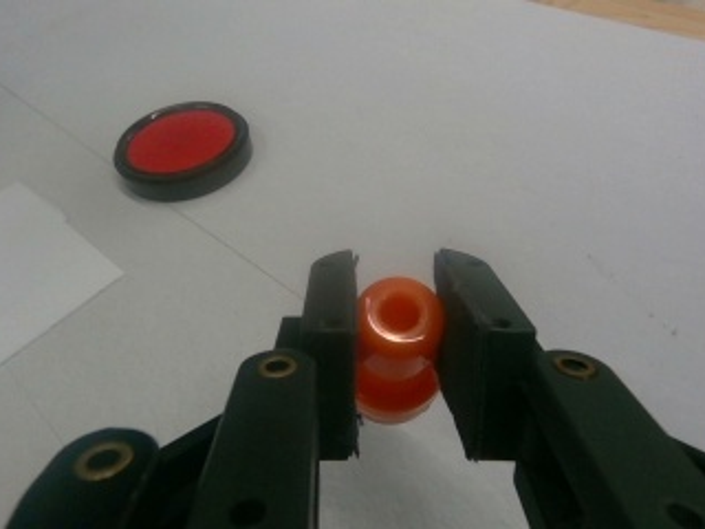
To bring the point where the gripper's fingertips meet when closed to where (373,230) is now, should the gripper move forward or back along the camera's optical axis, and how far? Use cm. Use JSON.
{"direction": "forward", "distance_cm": 9.5}

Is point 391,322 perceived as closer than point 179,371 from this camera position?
Yes

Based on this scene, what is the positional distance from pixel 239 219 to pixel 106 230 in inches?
2.47

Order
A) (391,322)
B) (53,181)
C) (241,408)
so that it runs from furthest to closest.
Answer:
(53,181) → (391,322) → (241,408)

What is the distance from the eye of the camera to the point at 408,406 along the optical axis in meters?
0.098

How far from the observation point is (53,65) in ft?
1.113

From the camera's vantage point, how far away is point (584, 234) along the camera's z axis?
19.7 centimetres

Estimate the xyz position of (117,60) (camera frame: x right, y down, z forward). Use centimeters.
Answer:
(-16.5, -14.4, 33.5)

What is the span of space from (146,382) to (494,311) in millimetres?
136

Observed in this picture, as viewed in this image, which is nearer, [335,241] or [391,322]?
[391,322]

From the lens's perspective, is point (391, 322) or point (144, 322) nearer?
point (391, 322)

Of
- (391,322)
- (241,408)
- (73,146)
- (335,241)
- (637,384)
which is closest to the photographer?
(241,408)

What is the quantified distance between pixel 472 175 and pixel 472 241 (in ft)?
0.140

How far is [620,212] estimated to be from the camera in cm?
20.4

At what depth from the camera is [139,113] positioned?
287 millimetres

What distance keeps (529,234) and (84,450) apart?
7.13 inches

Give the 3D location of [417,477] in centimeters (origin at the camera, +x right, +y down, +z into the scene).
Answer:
(1.9, 6.3, 14.1)

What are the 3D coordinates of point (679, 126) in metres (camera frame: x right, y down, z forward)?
(0.166, -0.070, 0.240)

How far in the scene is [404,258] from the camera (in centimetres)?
19.6

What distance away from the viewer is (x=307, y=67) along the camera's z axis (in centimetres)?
30.8

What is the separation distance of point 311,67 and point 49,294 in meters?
0.203

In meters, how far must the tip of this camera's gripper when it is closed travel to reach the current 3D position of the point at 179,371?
0.096

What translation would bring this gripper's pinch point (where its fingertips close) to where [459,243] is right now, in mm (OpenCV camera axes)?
(35, -17, 87)

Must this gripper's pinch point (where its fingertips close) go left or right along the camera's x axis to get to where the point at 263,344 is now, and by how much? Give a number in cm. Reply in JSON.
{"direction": "left", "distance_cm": 4.2}

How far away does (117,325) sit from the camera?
186 millimetres

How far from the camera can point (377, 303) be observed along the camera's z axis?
0.096 metres

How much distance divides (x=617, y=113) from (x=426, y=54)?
122mm
